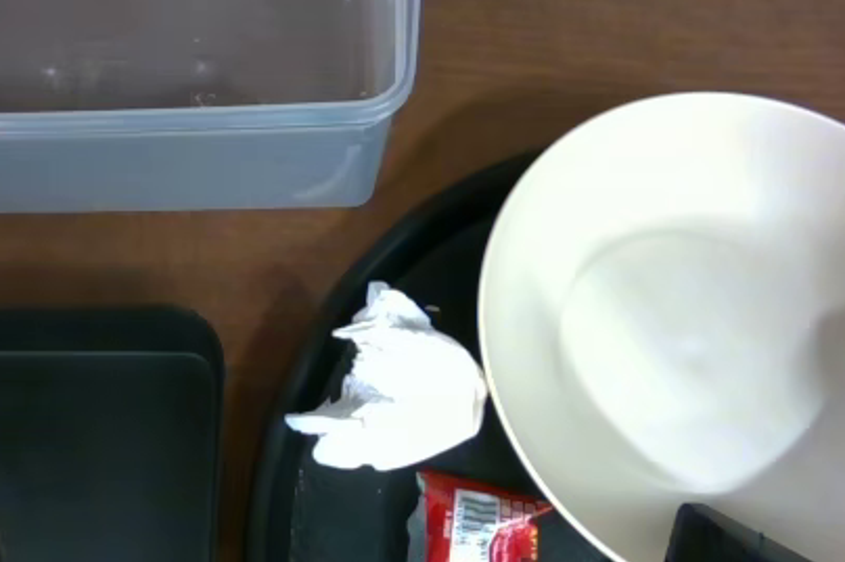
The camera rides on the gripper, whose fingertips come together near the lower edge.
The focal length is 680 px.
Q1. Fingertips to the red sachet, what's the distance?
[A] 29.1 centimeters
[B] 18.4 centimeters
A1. [B]

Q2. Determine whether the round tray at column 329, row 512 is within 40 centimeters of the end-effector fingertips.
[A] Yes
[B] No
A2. [A]

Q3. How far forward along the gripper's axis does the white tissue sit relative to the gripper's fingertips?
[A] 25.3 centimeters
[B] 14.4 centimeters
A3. [B]

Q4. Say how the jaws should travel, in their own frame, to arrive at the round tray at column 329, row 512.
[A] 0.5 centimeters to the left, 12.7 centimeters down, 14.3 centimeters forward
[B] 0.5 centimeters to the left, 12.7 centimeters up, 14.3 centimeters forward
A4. [A]

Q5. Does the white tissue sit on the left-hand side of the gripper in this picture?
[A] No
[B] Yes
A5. [A]

